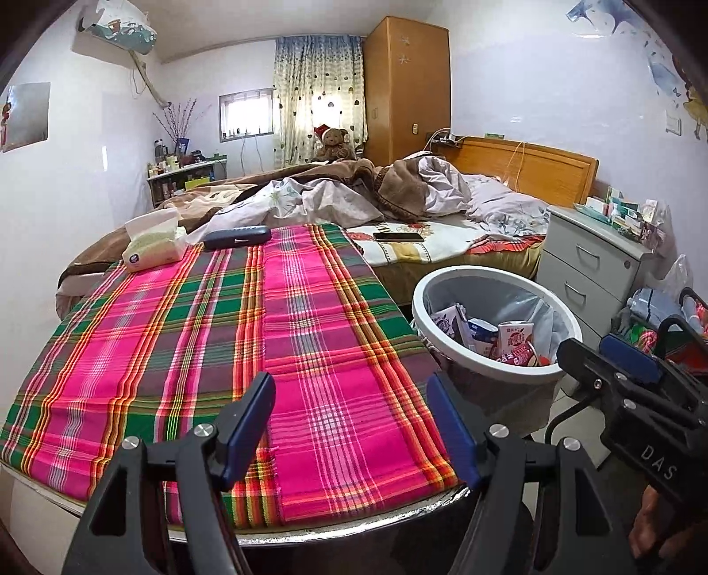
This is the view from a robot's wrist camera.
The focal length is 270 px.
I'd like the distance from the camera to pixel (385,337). ~281 millimetres
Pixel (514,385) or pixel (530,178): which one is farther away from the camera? pixel (530,178)
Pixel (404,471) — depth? ~156 millimetres
